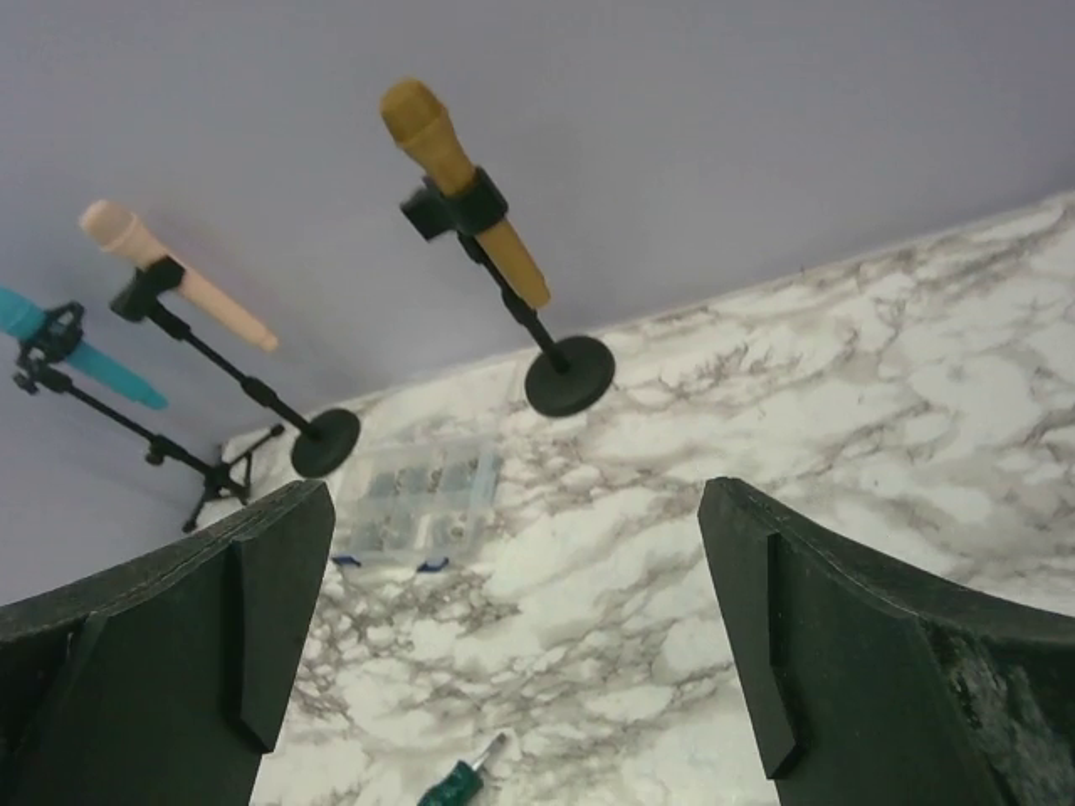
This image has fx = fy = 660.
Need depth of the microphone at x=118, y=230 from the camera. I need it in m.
Approx. 0.656 m.
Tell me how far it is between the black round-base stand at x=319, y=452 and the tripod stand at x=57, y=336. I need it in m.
Approx. 0.322 m.
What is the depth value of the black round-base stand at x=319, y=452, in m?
Approx. 0.879 m.
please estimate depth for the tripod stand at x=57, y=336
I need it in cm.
Approx. 74.3 cm.
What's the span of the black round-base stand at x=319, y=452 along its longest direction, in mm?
Approx. 105 mm.
